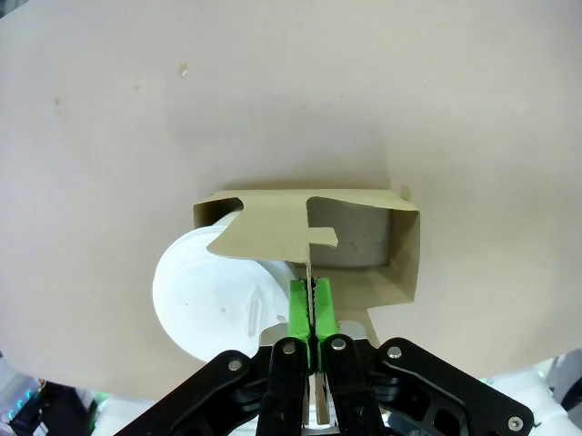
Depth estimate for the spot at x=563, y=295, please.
Approximately 14.0 inches.
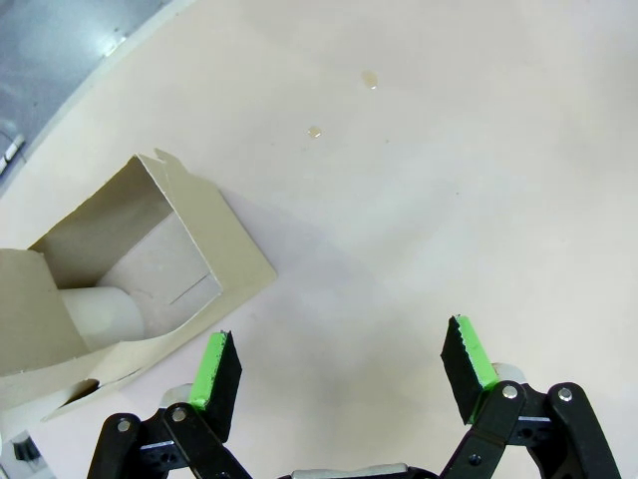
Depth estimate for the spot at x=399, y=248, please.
Approximately 9.3 inches.
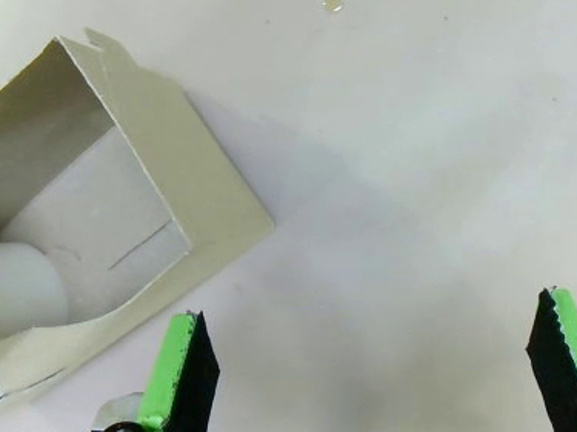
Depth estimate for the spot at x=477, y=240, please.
Approximately 9.0 inches.
